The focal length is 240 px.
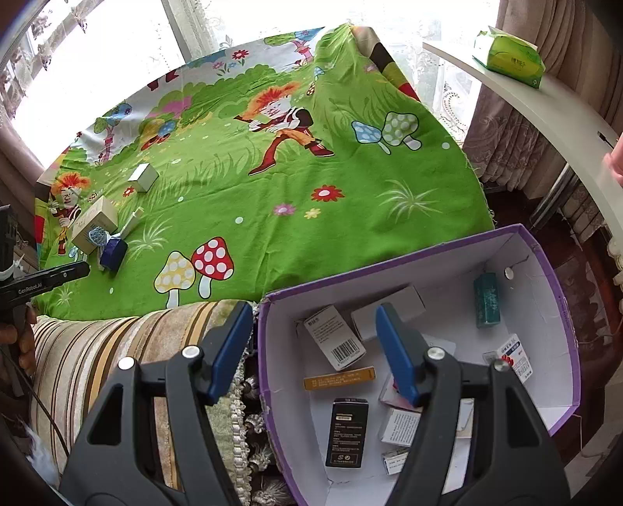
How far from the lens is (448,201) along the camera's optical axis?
0.778 feet

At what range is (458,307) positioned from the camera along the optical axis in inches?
10.83

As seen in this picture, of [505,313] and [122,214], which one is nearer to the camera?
[505,313]

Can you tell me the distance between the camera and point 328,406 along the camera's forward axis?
238 millimetres

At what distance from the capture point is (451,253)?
8.56 inches

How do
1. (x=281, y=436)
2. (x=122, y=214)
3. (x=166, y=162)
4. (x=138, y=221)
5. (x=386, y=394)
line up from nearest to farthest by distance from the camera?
(x=281, y=436) < (x=386, y=394) < (x=138, y=221) < (x=122, y=214) < (x=166, y=162)

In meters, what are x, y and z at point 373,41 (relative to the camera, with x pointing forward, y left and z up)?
(0.264, -0.090, 0.310)

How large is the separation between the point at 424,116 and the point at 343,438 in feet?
1.262

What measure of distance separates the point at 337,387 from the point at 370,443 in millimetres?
89

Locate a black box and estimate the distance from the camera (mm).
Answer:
[347,431], 191 mm

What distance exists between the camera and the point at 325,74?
341 mm

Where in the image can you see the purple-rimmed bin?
[560,307]

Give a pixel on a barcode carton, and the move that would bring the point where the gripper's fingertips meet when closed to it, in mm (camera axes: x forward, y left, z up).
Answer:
(335, 337), offset (118, -20, -68)

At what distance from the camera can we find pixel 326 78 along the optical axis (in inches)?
13.26

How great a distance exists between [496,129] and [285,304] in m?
0.933

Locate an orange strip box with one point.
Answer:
[338, 377]

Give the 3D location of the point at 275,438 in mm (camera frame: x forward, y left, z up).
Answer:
(143, 32, -158)

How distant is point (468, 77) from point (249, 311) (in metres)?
0.953

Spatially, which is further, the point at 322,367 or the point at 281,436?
the point at 322,367

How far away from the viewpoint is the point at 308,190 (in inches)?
10.93

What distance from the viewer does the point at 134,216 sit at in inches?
11.54

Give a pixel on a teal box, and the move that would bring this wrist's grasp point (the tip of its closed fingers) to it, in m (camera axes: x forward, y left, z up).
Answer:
[486,299], offset (0.115, -0.219, -0.038)
